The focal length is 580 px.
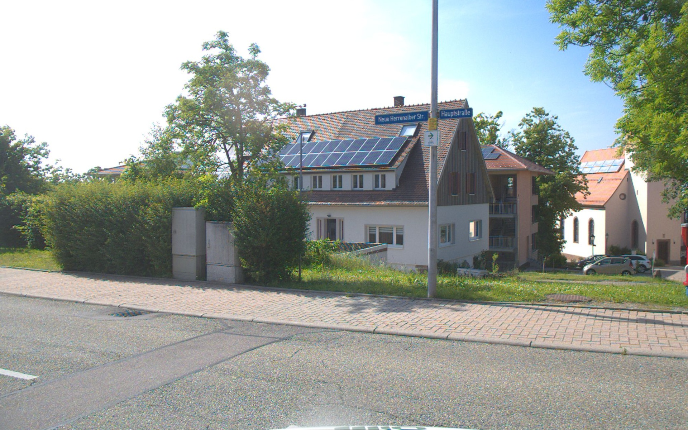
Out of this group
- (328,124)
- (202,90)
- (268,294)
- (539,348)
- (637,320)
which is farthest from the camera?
(328,124)

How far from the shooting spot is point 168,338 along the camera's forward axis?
7205 mm

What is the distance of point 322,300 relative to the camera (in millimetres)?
9805

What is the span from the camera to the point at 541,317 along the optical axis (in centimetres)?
795

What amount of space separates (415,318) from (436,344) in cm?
142

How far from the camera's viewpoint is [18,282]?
13.6 meters

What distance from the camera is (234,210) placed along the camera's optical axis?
39.2 feet

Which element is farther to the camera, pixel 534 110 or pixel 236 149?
pixel 534 110

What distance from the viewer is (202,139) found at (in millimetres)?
14038

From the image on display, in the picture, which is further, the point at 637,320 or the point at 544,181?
the point at 544,181

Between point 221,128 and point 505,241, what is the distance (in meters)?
49.1

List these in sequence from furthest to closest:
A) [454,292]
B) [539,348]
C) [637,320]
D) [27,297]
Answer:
[27,297]
[454,292]
[637,320]
[539,348]

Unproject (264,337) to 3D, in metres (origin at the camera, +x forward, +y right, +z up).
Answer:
(7.51, -1.10, -1.55)

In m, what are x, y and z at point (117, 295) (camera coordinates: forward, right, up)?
(10.91, -4.38, -1.52)

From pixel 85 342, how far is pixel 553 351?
5.50 m

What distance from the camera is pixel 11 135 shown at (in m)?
35.6

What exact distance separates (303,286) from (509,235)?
53559mm

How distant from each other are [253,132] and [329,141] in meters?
29.2

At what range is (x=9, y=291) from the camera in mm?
12199

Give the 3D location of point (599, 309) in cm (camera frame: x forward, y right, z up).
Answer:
(827, 357, -133)

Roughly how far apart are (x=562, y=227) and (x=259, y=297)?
7533 cm

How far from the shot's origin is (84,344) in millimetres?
6972

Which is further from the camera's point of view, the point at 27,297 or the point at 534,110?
the point at 534,110
